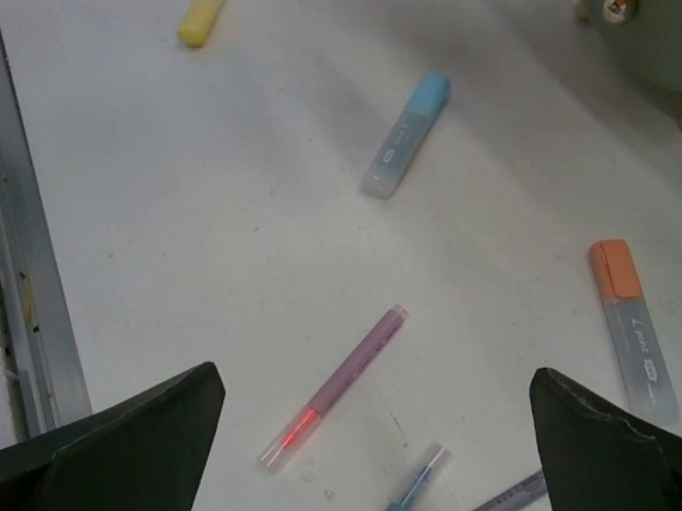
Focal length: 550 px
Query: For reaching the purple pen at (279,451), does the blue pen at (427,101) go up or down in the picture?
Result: Down.
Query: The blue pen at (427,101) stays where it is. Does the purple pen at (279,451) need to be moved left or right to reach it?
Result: Right.
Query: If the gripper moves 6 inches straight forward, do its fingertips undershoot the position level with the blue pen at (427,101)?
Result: Yes.
